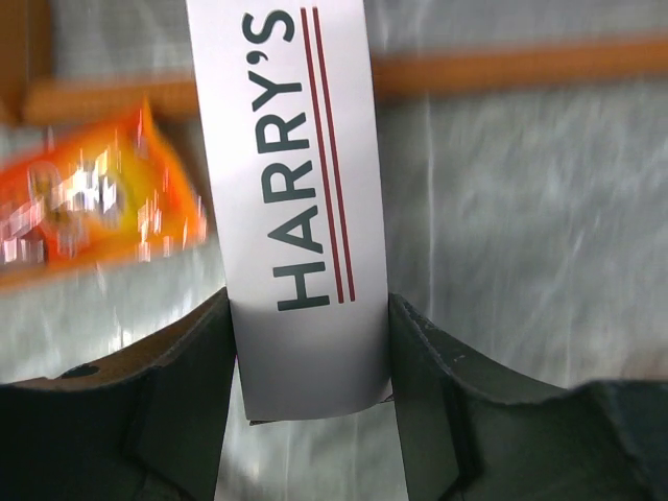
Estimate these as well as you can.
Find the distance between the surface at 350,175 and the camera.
The depth is 131 mm.
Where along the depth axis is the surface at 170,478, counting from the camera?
Estimated at 82 mm.
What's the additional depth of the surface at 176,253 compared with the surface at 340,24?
That's about 96 mm.
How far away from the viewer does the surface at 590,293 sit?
Around 222 mm.
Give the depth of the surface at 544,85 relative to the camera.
About 233 mm.
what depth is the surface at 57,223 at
I'd estimate 199 mm.
